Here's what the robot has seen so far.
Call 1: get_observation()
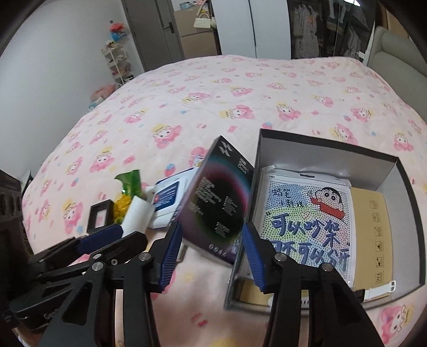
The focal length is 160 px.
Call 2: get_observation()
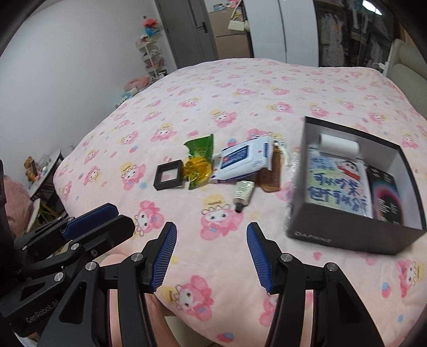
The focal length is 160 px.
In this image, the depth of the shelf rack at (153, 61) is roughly 1891 millimeters.
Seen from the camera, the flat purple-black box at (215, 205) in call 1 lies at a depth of 218 millimeters.
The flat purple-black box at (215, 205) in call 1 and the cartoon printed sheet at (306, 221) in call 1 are 132 millimeters apart.
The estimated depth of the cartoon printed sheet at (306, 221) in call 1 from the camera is 199 millimeters.
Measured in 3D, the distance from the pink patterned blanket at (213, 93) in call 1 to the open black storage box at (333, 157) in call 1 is 471 millimeters.
